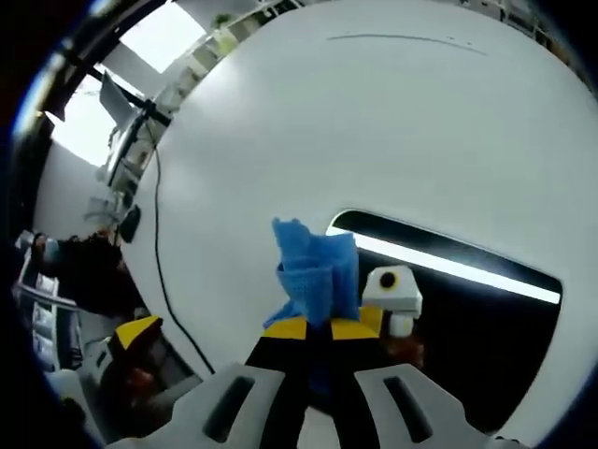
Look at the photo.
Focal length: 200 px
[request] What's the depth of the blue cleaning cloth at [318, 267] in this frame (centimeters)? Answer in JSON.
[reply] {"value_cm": 10.2}
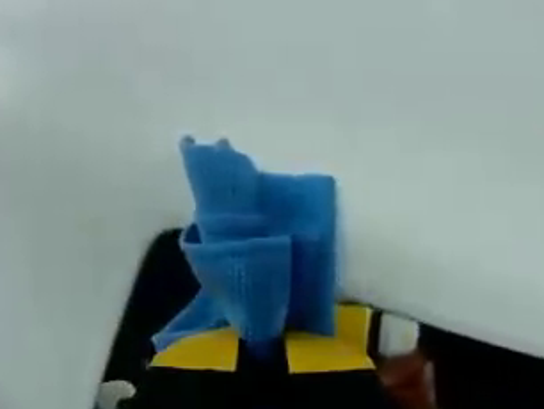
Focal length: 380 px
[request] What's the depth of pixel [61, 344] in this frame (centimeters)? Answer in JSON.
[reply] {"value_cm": 16.6}
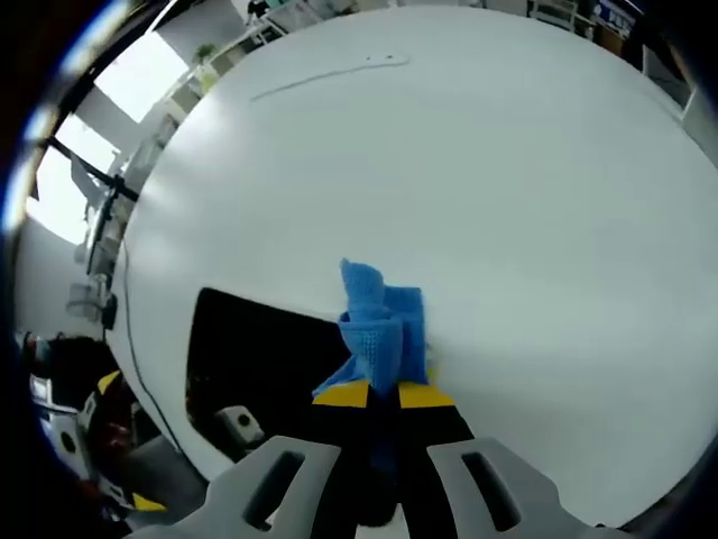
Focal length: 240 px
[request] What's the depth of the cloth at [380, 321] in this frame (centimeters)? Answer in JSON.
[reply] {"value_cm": 9.9}
